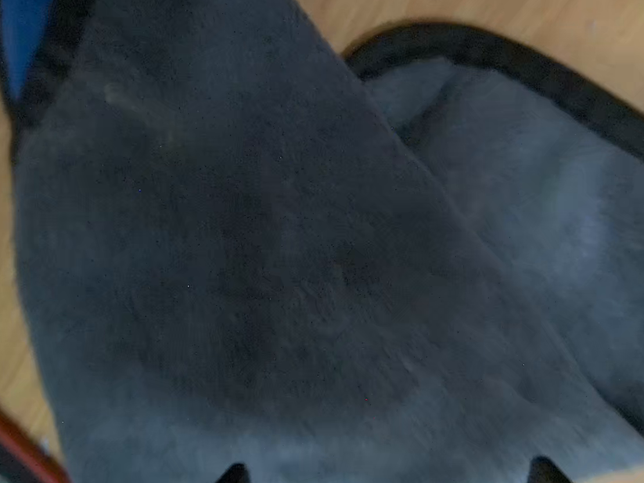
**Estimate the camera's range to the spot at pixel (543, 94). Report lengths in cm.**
Close to 11.2cm.

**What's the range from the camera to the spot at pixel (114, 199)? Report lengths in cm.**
Looks like 12.5cm.

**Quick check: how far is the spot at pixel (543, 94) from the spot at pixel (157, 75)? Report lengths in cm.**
I'd say 11.4cm.

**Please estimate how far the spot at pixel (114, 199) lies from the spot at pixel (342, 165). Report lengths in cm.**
About 6.8cm, straight-line.

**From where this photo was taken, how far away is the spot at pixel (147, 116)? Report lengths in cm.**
12.5cm, roughly.

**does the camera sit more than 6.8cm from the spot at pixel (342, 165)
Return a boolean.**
True

